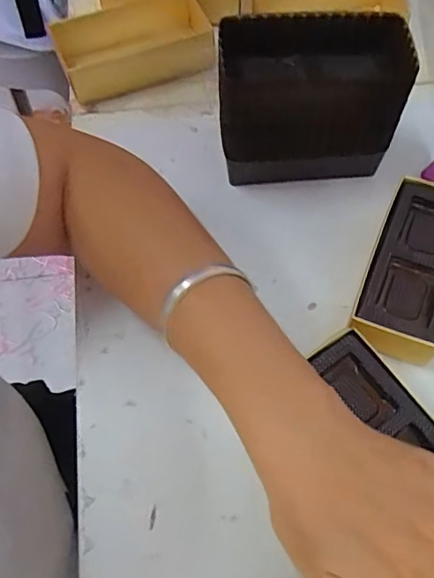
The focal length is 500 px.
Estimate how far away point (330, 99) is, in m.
0.307
